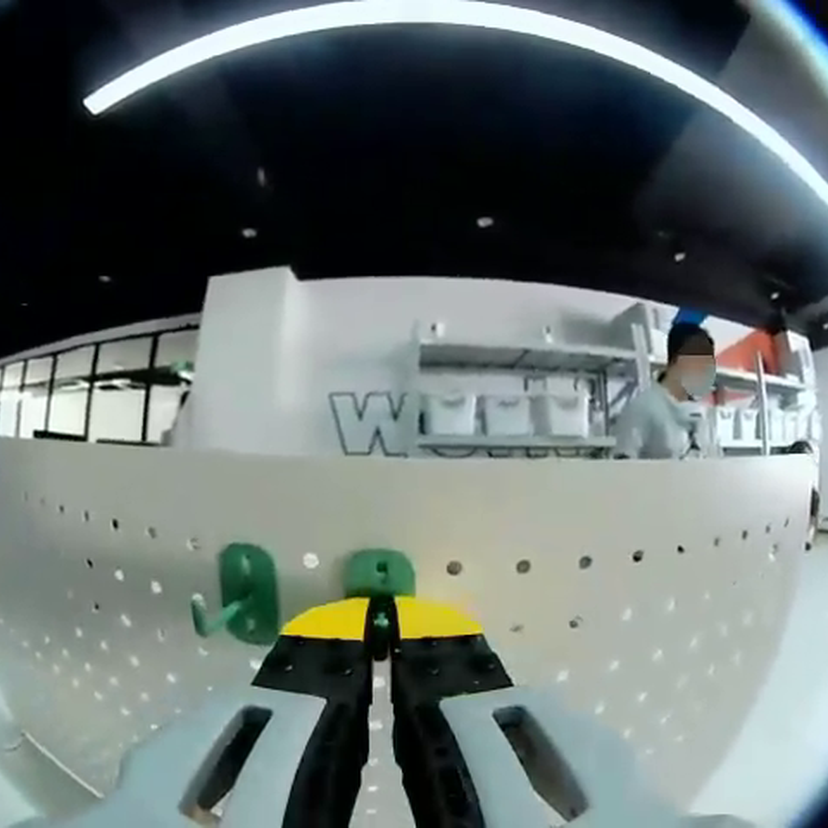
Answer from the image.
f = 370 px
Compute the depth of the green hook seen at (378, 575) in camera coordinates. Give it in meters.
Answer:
0.120 m.
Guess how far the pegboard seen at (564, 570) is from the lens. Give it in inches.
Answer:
4.6 in.
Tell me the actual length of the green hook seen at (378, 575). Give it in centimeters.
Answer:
2.5 cm.
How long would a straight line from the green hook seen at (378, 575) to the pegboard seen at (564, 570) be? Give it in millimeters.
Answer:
69 mm.
